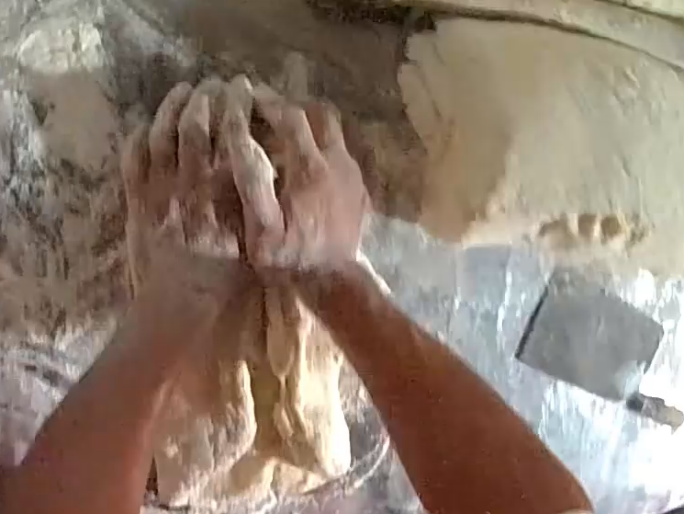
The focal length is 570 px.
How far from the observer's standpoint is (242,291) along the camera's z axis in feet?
1.346

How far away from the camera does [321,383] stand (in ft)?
1.462

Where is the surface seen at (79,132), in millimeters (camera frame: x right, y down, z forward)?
(-194, -97, 384)

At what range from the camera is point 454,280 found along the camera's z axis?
50.0 cm

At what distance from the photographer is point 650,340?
0.570 meters

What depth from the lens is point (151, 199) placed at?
0.373 meters

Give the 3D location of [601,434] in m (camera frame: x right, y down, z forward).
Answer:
(0.306, 0.194, 0.578)

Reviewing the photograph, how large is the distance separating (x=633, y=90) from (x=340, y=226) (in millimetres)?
257

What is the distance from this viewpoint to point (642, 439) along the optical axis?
60.9cm

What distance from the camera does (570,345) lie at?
54.2cm

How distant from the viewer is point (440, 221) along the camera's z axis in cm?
44.0

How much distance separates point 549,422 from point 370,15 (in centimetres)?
43.4

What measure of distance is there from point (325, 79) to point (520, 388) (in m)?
0.348

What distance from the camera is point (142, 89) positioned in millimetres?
392

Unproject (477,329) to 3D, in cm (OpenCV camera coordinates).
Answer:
(12.7, 6.5, 51.5)
